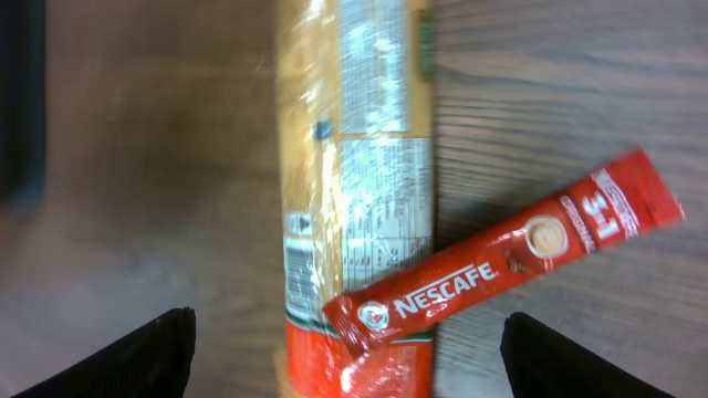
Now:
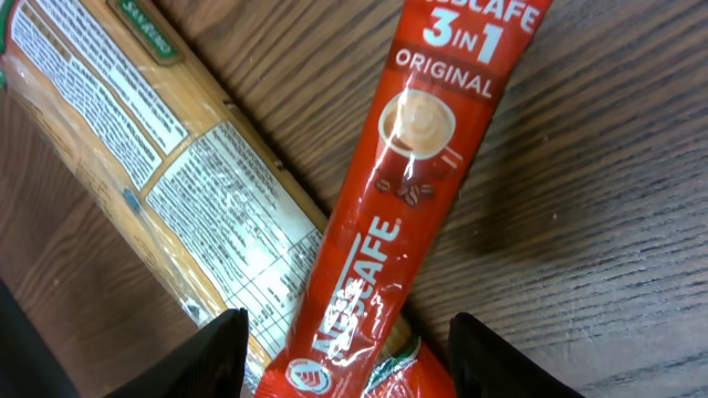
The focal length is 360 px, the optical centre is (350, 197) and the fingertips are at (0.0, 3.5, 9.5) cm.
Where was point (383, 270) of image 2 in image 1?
[468, 290]
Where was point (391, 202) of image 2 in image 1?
[501, 262]
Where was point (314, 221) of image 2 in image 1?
[432, 231]
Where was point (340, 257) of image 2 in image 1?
[451, 268]
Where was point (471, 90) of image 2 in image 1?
[584, 243]
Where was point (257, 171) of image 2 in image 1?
[424, 182]
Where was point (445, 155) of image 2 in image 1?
[547, 261]
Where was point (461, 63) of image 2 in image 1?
[590, 229]
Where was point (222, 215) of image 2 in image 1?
[388, 191]
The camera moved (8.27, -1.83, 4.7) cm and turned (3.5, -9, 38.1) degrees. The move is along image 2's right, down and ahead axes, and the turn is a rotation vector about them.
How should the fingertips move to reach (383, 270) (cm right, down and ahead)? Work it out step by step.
In image 1: (468, 290)
Lens distortion: small
Corrected for the turn = (468, 290) rotated by (-3.5, 9, -38.1) degrees = (576, 200)
Disparity in x = 576 - 383 = 193 px
Pixels from centre = 576 - 350 = 226 px
Depth = (focal length * move right - pixels from centre * move ahead) / disparity = (360 * 8.27 - 226 * 4.7) / 193 = (2977.2 - 1062.2) / 193 = 1915 / 193 = 9.9 cm
Right of the camera = (x - centre x) * depth / focal length = (383 - 350) * 9.9 / 360 = 0.9 cm
Down from the camera = (y - centre y) * depth / focal length = (270 - 197) * 9.9 / 360 = 2.0 cm
Offset = (right, down, depth) - fingertips = (0.9, 2.0, 9.9) - (0.0, 3.5, 9.5) = (0.9, -1.5, 0.4) cm
Between the fingers? maybe
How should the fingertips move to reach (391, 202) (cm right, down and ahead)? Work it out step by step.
In image 1: (501, 262)
Lens distortion: small
Corrected for the turn = (501, 262) rotated by (-3.5, 9, -38.1) degrees = (586, 153)
Disparity in x = 586 - 391 = 195 px
Pixels from centre = 586 - 350 = 236 px
Depth = (focal length * move right - pixels from centre * move ahead) / disparity = (360 * 8.27 - 236 * 4.7) / 195 = (2977.2 - 1109.2) / 195 = 1868 / 195 = 9.6 cm
Right of the camera = (x - centre x) * depth / focal length = (391 - 350) * 9.6 / 360 = 1.1 cm
Down from the camera = (y - centre y) * depth / focal length = (202 - 197) * 9.6 / 360 = 0.1 cm
Offset = (right, down, depth) - fingertips = (1.1, 0.1, 9.6) - (0.0, 3.5, 9.5) = (1.1, -3.4, 0.1) cm
Between the fingers? no
